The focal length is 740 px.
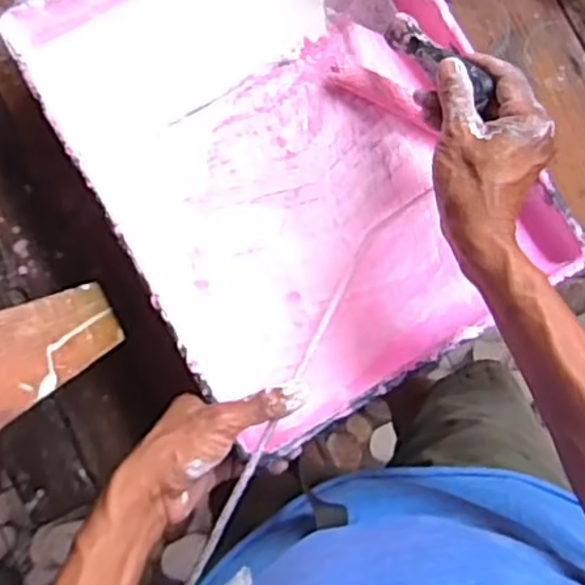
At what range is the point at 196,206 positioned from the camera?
21.39 inches

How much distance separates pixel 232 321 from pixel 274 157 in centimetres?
12.3

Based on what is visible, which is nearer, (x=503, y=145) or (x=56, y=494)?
(x=503, y=145)

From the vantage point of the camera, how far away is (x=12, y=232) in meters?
0.589

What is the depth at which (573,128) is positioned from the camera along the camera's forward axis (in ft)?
1.928

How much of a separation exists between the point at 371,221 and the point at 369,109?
0.086 meters

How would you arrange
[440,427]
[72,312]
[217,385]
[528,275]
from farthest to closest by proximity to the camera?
[440,427] > [217,385] > [72,312] > [528,275]

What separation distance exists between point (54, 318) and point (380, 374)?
0.745 ft

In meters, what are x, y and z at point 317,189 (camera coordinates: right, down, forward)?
(0.019, -0.078, 0.543)

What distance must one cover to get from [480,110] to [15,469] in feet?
1.436

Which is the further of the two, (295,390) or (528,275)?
(295,390)

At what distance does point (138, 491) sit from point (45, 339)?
0.400 feet

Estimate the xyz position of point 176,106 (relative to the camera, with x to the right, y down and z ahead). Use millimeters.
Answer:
(-88, -142, 550)

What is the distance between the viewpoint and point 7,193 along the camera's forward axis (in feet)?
1.924

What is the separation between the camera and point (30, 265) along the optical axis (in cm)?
59.1

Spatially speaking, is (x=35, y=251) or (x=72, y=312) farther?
(x=35, y=251)

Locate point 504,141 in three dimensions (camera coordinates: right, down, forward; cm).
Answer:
(12.3, -8.7, 41.2)

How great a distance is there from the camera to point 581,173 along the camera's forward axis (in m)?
0.593

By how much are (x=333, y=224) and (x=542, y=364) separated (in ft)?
0.638

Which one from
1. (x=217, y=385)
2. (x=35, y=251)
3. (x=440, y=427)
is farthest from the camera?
(x=440, y=427)

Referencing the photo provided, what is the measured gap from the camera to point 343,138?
1.784ft

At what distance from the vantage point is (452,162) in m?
0.422

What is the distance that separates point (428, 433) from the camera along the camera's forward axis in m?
0.714
